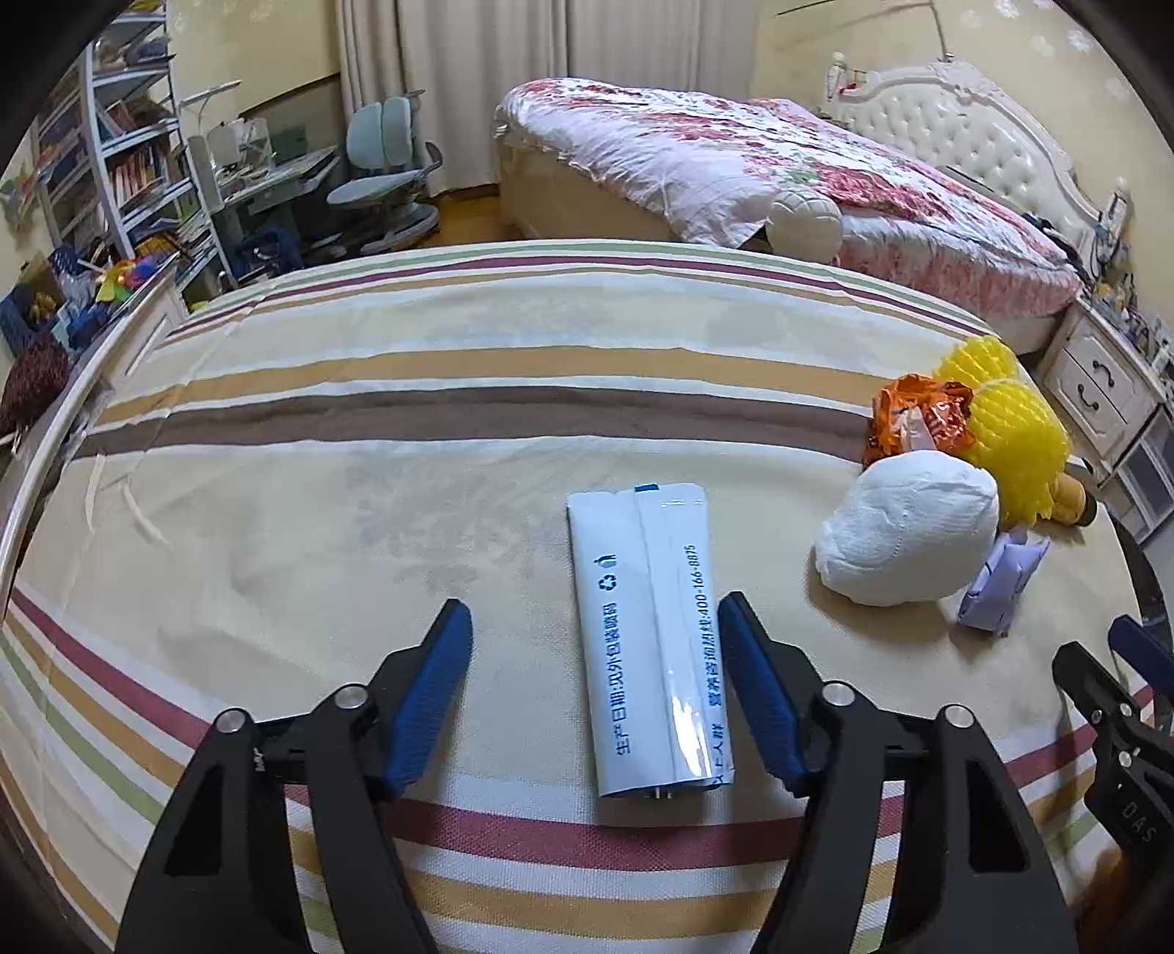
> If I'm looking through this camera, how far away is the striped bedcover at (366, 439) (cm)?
It's about 16.5 centimeters away.
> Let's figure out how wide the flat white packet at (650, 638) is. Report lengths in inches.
Looks like 1.4 inches.
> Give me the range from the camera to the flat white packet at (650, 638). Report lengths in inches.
Looks like 4.1 inches.
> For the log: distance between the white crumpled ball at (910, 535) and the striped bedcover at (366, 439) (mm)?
approx 193 millimeters
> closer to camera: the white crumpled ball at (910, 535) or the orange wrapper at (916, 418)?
The white crumpled ball is closest.
